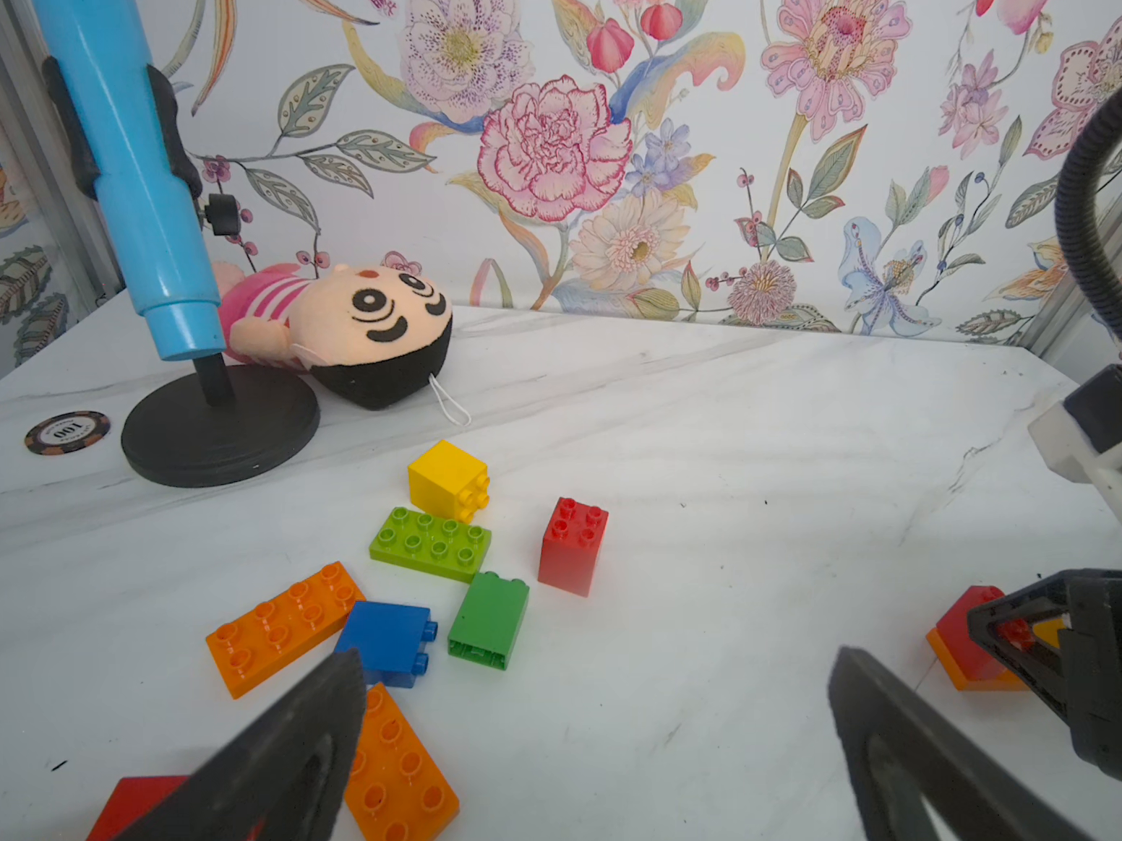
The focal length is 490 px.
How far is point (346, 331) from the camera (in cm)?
32.6
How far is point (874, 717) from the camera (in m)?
0.082
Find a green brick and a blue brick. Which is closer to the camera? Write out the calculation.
Green brick: at (425, 543), depth ≈ 28.8 cm
Blue brick: at (386, 630), depth ≈ 23.9 cm
Depths: 23.9 < 28.8
Closer: blue brick
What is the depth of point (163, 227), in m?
0.212
